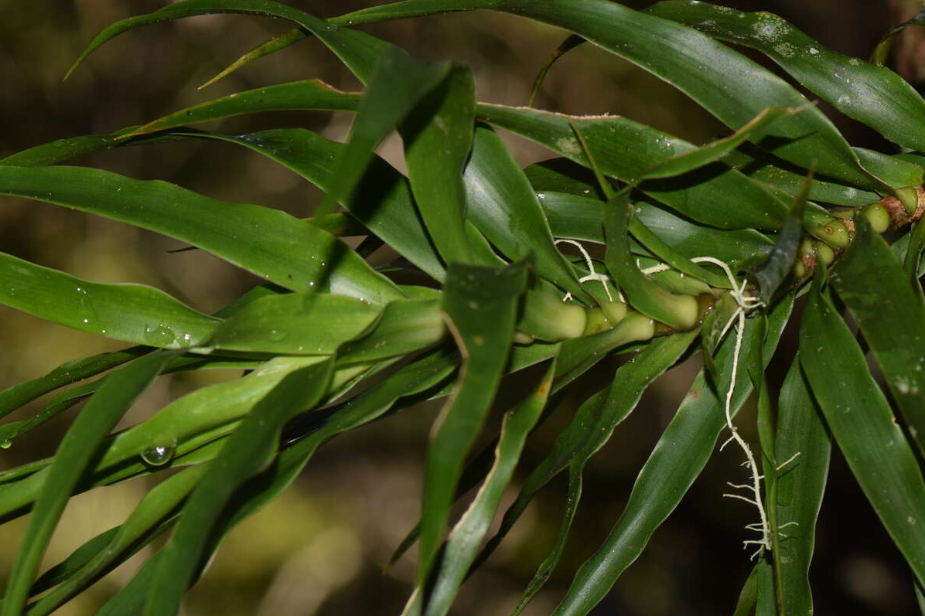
Prompt: Tell me the distance from the camera to the narrow lanceolate leaf at (162, 215).
Response: 27.9 cm

